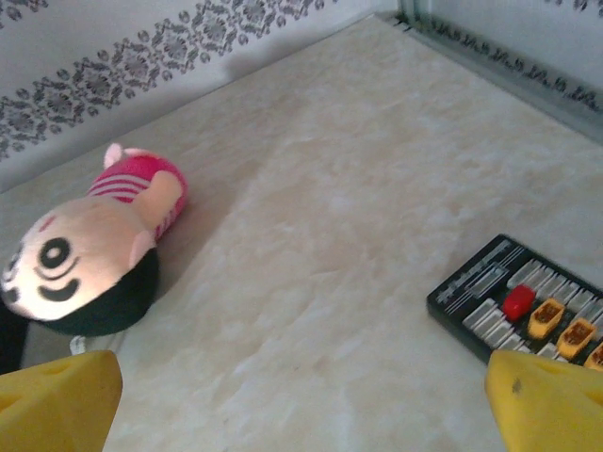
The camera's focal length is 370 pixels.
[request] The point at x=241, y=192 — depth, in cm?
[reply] around 36.6 cm
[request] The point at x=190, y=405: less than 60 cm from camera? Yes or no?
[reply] yes
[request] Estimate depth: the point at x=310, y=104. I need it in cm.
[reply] around 43.3 cm
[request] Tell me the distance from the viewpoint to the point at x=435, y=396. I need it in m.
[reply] around 0.197 m
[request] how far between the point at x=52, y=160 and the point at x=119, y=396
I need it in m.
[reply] around 0.580 m
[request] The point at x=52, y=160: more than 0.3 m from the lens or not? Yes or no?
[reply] yes
